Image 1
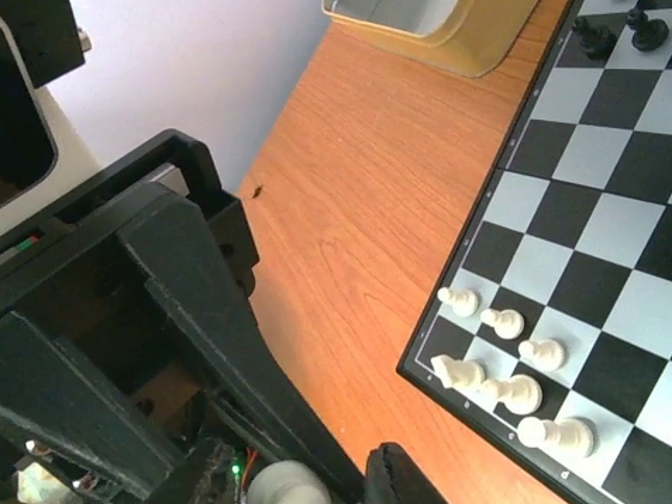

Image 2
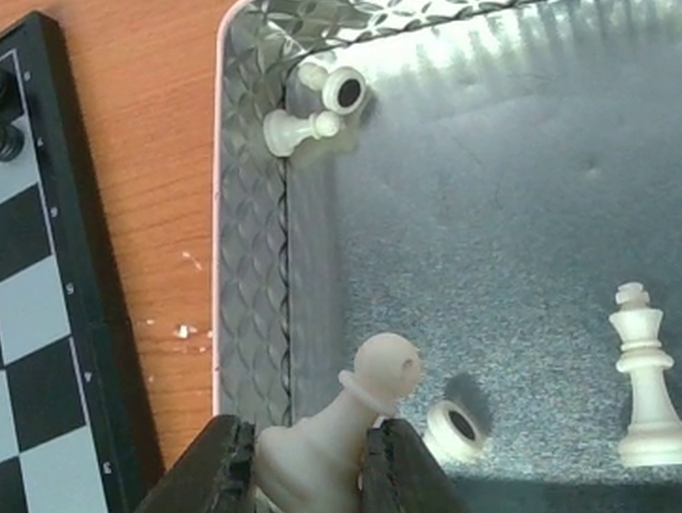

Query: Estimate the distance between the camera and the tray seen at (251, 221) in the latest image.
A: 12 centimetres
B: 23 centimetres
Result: B
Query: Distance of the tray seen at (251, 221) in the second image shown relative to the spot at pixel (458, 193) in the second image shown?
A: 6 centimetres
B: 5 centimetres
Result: A
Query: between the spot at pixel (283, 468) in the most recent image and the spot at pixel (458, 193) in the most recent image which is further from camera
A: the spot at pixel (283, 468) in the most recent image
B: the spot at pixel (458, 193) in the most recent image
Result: B
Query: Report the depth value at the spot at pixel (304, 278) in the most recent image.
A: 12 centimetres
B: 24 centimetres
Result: B
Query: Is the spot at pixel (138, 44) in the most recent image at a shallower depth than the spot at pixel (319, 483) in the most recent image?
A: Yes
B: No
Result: B
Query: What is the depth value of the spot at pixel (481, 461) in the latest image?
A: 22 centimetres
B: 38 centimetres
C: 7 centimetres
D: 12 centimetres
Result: A
